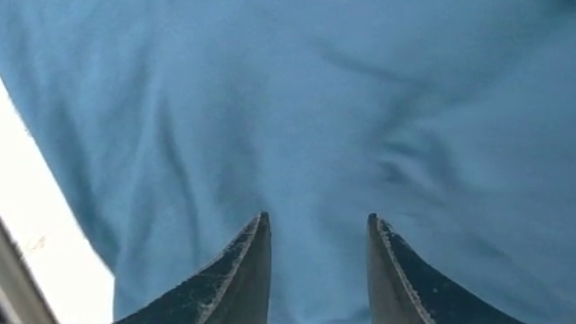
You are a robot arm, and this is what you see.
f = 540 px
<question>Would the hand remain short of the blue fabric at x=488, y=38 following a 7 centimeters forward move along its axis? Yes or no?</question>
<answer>No</answer>
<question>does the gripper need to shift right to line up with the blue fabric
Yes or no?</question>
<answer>Yes</answer>
